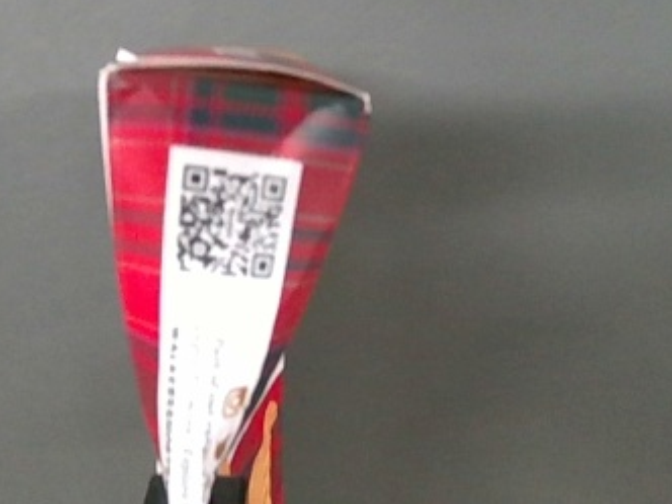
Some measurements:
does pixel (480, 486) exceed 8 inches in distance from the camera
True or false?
true
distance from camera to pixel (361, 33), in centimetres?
26.3 centimetres, roughly.
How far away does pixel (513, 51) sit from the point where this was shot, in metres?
It's about 0.270 metres away.
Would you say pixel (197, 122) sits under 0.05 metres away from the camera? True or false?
false
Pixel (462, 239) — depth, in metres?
Roughly 0.286 metres from the viewpoint.
